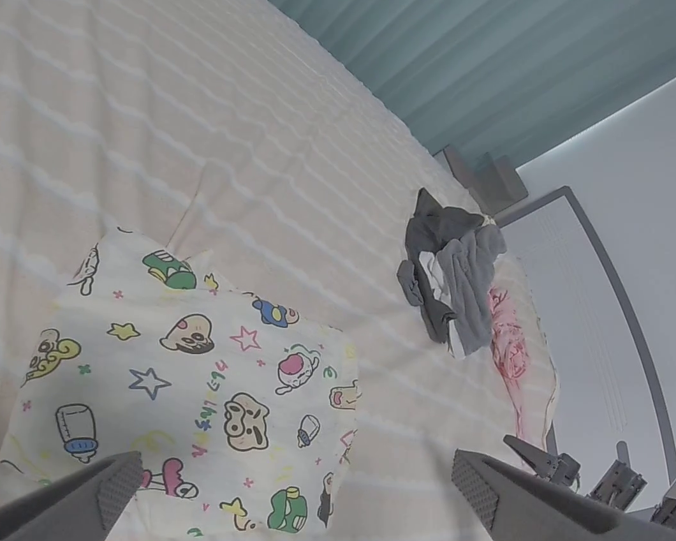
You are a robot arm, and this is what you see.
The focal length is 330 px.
For the point at 510,481 and the point at 250,506, which is farther from the camera?
=> Looks like the point at 250,506.
From where this photo was taken, how far away is the point at 259,107, in mm?
=> I'd say 549 mm.
Which of the point at 45,367 or the point at 278,396 is the shorter distance from the camera?
=> The point at 45,367, by the look of it.
How far away does the point at 122,284 sit from the point where this was shot, in mm?
=> 221 mm from the camera.
depth of the point at 422,391
Measure in mm.
=> 534 mm or so.
